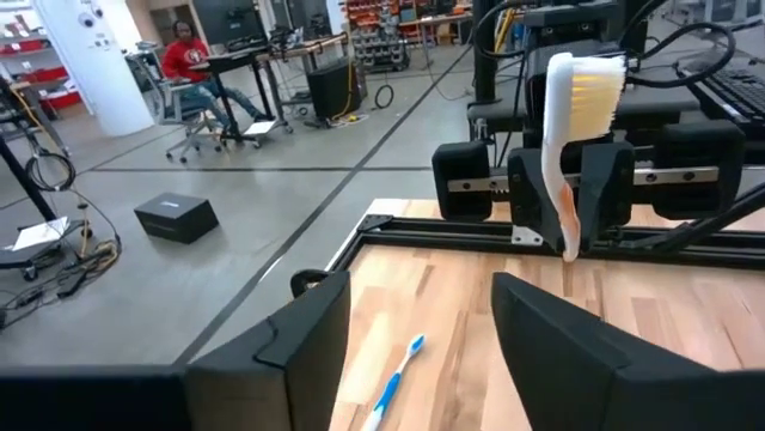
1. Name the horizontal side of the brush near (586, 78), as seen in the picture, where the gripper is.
left
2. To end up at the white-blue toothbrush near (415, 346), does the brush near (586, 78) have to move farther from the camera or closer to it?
farther
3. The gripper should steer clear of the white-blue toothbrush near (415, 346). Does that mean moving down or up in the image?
up
